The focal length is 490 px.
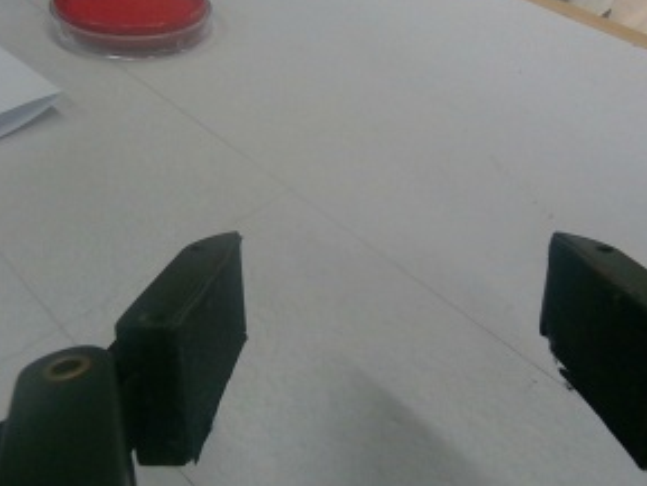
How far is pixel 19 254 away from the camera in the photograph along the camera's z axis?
159mm

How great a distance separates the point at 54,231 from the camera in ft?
0.55

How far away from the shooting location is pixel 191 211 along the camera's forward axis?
0.587ft

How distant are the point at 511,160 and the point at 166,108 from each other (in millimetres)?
159

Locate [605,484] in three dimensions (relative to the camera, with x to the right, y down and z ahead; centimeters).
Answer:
(7.5, 6.5, 12.5)

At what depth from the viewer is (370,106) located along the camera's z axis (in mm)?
239

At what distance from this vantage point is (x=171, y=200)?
182 millimetres

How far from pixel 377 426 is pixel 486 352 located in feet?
0.14

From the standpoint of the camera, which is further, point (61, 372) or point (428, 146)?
point (428, 146)

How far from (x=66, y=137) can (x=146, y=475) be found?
144 millimetres

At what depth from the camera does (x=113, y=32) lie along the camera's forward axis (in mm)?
238

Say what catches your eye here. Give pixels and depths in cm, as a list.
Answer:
- dish (128, 7): 25.6 cm

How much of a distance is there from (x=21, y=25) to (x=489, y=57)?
0.854ft

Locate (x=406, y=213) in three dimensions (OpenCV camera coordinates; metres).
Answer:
(0.033, -0.011, 0.189)

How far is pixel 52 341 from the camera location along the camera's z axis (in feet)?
0.46

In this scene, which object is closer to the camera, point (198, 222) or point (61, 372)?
point (61, 372)

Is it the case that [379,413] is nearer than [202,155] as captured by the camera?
Yes

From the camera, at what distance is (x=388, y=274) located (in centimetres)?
16.8
